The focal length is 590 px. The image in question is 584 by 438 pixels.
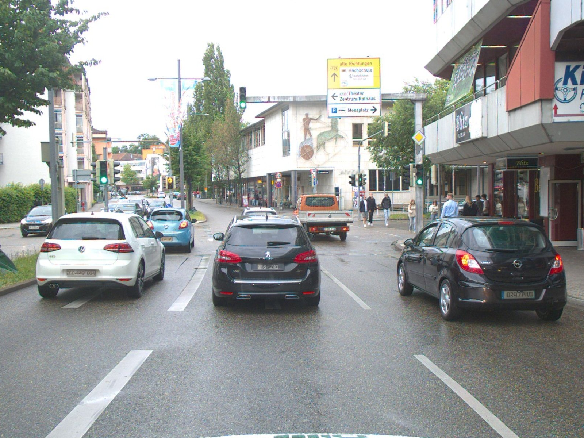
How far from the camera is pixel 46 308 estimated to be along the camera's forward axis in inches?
370

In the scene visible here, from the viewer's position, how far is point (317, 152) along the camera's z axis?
55.4m

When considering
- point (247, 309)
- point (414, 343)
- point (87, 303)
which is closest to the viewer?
point (414, 343)

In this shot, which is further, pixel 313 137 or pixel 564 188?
pixel 313 137

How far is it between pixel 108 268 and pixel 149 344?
3.07 m

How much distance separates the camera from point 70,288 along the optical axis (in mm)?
10222

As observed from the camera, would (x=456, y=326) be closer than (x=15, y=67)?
Yes

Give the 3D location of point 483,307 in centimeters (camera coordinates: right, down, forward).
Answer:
(260, 115, 804)

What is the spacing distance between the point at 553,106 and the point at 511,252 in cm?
653

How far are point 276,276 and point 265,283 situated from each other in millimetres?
226

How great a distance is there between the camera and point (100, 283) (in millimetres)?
9899

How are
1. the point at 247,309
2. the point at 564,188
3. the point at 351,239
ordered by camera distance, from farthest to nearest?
1. the point at 351,239
2. the point at 564,188
3. the point at 247,309

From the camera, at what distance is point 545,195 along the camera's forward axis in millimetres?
20117

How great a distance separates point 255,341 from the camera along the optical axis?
8678 millimetres

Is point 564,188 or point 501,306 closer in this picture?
point 501,306

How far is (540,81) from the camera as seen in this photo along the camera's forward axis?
13.1 m

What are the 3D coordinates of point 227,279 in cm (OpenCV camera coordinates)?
(-96, 86, 879)

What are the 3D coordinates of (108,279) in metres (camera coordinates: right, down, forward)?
(-3.03, 0.95, 9.77)

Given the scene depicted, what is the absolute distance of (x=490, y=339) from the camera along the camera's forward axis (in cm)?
735

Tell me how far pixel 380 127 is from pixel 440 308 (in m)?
32.5

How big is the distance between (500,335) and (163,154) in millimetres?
43604

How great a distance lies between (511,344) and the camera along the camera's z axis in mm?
7859

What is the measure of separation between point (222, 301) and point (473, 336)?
3844mm
